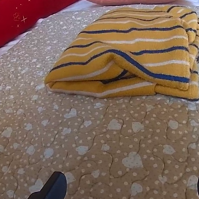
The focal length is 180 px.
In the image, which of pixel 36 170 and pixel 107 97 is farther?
pixel 107 97

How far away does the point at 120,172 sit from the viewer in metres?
0.146

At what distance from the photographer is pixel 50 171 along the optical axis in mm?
163

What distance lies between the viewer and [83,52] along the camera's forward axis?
0.239 metres

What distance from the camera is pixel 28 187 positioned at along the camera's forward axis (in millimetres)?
154

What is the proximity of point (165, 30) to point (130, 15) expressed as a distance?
0.087m

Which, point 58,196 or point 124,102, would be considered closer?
point 58,196

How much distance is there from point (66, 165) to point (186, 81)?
0.150 m

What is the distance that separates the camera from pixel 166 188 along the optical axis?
0.413 ft

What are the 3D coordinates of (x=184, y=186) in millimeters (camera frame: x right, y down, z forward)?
(69, 71, 123)

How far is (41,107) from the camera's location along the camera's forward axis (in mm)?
244

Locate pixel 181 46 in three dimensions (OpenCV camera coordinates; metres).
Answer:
(0.094, -0.066, 0.190)

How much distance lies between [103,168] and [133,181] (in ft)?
0.096

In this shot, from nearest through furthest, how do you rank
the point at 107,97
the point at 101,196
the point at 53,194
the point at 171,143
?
the point at 53,194 → the point at 101,196 → the point at 171,143 → the point at 107,97

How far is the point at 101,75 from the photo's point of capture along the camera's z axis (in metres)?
0.216

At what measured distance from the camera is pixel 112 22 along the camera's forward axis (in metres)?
0.276

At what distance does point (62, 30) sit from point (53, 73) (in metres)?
0.317

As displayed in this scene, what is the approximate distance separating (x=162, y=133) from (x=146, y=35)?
136 mm

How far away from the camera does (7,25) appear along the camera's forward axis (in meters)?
0.535

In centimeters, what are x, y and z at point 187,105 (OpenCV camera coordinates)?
(10.0, 0.5, 19.0)

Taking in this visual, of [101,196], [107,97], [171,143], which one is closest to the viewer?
[101,196]

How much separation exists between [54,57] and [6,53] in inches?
8.36

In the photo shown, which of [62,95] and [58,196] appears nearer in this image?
[58,196]
